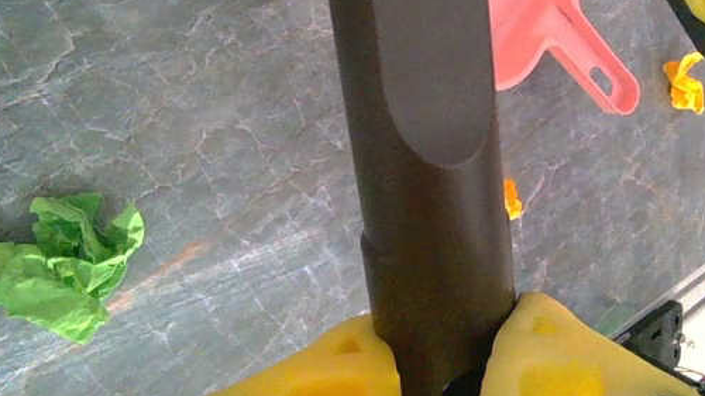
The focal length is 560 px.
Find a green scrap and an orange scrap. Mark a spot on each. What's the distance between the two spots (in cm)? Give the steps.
Green scrap: pixel (62, 264), depth ≈ 19.2 cm
Orange scrap: pixel (683, 81), depth ≈ 43.9 cm
Difference in the image plane ≈ 33.9 cm
Depth difference = 43.9 - 19.2 = 24.7 cm
Straight-line distance = sqrt(difference in the image plane^2 + depth difference^2) = sqrt(33.9^2 + 24.7^2) = 41.9 cm
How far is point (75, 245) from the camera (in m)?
0.200
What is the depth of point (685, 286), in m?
0.534
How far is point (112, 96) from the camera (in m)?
0.208
